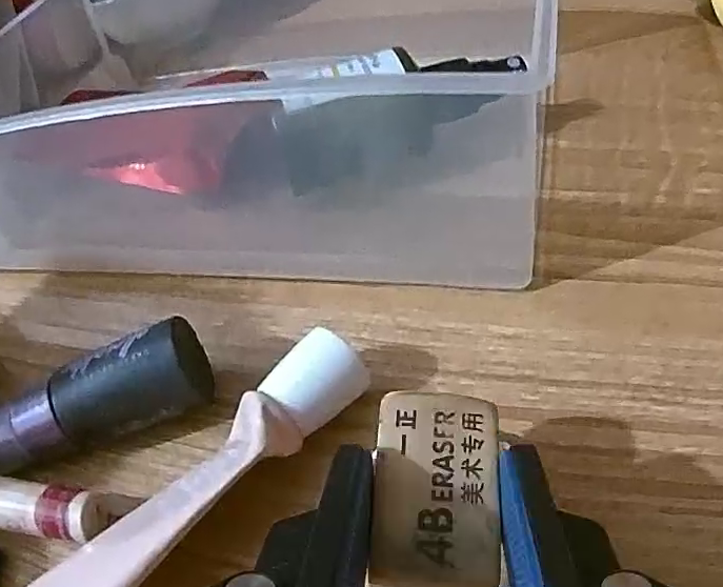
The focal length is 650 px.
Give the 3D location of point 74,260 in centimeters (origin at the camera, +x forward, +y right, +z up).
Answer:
(23.9, -11.4, 1.3)

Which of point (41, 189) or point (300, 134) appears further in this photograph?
point (41, 189)

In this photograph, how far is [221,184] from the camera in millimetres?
185

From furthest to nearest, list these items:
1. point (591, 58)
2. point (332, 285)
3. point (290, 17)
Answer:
point (290, 17), point (591, 58), point (332, 285)

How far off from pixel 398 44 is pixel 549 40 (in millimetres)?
172

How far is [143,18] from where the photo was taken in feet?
1.056

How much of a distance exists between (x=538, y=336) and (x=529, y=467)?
0.250 feet

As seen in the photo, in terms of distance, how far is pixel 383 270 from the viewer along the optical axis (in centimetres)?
20.0

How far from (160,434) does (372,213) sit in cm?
8.9

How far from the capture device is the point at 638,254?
7.47 inches

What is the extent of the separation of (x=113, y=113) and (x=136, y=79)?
209 mm

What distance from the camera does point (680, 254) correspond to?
0.186 m

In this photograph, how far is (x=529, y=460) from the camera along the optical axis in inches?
4.28

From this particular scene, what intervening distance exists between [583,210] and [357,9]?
158 mm

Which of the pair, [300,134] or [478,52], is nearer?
[300,134]

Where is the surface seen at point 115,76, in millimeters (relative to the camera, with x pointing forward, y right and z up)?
(343, -145, 125)

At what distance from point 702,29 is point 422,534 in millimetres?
296

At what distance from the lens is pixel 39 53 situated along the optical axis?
292 millimetres

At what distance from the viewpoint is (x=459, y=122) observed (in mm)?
148

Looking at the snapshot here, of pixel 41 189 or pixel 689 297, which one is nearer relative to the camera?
pixel 689 297

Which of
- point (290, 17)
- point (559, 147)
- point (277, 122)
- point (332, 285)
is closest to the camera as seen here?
point (277, 122)

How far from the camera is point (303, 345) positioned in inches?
6.60

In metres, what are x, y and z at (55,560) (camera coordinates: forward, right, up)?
(0.160, -0.089, -0.075)
